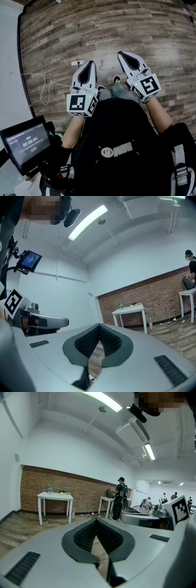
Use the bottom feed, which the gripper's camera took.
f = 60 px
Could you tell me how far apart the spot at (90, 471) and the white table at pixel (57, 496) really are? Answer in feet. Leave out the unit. 4.4
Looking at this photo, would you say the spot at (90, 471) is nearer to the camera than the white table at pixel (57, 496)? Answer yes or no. No
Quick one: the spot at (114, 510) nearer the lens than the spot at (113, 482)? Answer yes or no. Yes
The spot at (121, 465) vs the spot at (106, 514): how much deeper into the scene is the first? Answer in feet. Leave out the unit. 2.9
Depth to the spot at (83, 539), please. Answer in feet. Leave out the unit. 0.2
